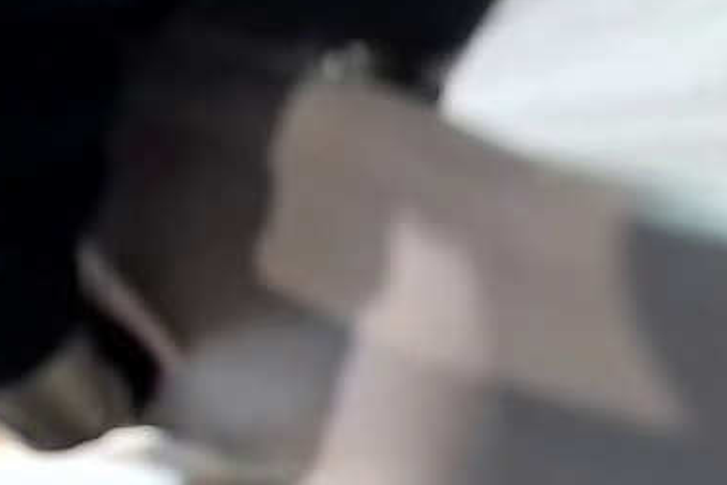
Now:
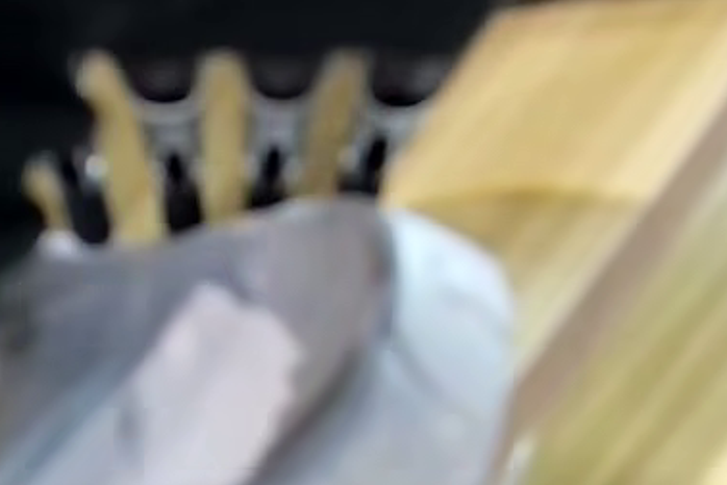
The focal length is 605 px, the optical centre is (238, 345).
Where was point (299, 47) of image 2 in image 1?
moved
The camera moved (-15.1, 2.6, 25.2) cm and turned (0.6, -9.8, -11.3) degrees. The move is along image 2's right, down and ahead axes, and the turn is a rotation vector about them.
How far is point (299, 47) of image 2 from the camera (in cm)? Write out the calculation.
Same point in image 1: it moved, so can't triangulate
Estimated depth ≈ 7.6 cm
